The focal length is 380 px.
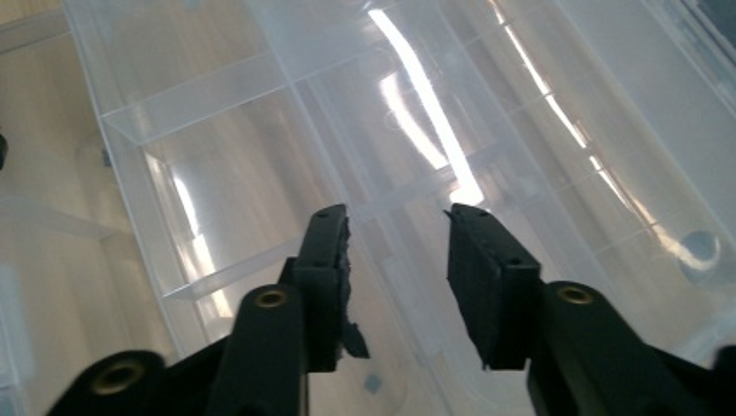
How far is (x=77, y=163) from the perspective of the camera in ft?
1.017

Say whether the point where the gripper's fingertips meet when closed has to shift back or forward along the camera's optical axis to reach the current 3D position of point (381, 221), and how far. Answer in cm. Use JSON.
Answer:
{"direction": "forward", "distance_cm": 18.8}

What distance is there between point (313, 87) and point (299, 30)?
0.062 metres

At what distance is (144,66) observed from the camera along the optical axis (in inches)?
13.18

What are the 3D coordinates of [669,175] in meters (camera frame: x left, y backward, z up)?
(-0.256, -0.317, 0.027)

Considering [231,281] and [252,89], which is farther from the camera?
[252,89]

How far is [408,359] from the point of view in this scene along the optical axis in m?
0.274

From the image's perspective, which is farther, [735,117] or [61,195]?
[735,117]

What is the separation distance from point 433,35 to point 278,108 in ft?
0.516

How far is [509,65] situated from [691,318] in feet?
0.824

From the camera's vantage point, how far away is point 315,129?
321mm

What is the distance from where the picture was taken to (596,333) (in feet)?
0.193

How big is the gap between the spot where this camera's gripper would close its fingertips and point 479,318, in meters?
0.039

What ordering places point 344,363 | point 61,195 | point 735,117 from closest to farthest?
1. point 344,363
2. point 61,195
3. point 735,117

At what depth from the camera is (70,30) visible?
0.342 m

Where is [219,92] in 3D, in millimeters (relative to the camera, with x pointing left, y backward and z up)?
(129, -328, 101)

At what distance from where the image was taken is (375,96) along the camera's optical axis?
0.330 m

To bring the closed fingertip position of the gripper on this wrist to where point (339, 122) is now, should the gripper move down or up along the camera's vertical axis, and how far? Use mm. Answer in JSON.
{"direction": "up", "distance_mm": 80}

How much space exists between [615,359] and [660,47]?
1.365 feet

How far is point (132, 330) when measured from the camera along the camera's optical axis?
276 mm

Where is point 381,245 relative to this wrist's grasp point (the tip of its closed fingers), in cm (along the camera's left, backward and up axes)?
(-0.2, -18.3, -2.3)

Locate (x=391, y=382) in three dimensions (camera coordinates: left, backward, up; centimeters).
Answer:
(-1.7, -27.0, -12.5)

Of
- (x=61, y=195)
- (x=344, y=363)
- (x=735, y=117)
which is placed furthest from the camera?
(x=735, y=117)

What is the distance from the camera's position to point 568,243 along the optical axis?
0.983ft

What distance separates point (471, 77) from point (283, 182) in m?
0.190

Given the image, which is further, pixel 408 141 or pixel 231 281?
pixel 408 141
